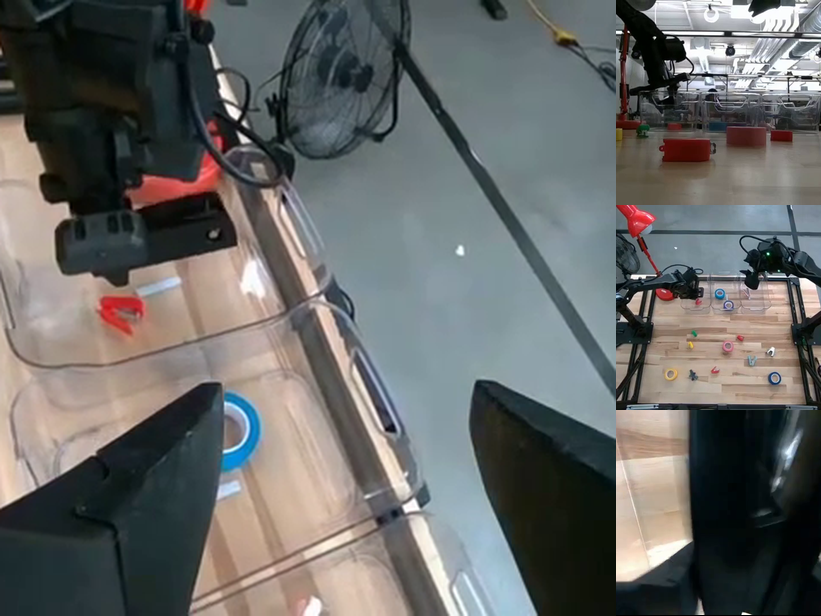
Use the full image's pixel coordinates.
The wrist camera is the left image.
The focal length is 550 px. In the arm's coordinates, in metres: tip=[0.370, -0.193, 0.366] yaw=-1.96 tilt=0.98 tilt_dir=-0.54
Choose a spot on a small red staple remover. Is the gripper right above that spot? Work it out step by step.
Small red staple remover: pixel (120, 308)
Going straight down, the gripper lands at: (203, 609)
Offset right in the image ~ -0.103 m
Offset up in the image ~ 0.242 m
Image right, in the arm's axes = (cos(yaw), sin(yaw)) = (cos(-1.96), sin(-1.96)) = (-0.379, -0.925)
Image up, in the arm's axes = (-sin(yaw), cos(yaw)) = (0.925, -0.379)
Move = offset right * image right + offset up * image up = -0.103 * (-0.379, -0.925) + 0.242 * (0.925, -0.379) = (0.263, 0.004) m
Target = tip + move = (0.370, -0.193) + (0.263, 0.004) = (0.633, -0.189) m
Distance to move = sqrt(0.263**2 + 0.004**2) = 0.263 m
Lined up (within 0.02 m)? 0.263 >= 0.02, so no
